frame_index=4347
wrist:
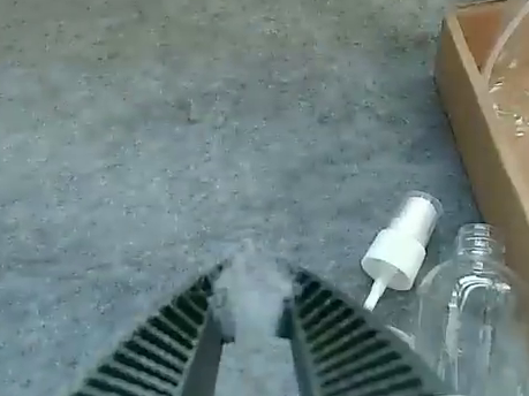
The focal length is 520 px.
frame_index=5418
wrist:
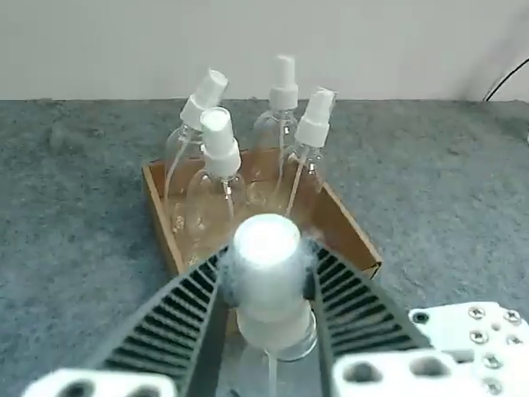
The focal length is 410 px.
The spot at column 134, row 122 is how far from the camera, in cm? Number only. 49.6
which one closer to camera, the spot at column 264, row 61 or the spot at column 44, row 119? spot at column 44, row 119
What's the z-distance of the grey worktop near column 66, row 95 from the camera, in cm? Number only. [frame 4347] 30.1
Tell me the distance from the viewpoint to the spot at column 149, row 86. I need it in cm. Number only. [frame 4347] 29.9
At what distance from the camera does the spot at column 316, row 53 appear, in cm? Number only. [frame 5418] 59.2
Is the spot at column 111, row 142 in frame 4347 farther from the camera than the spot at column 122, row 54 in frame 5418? nope
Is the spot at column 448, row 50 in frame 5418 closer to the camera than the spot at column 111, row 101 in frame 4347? nope
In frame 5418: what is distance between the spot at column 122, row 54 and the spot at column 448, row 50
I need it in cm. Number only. 49.6
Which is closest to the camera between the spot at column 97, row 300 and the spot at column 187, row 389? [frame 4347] spot at column 187, row 389
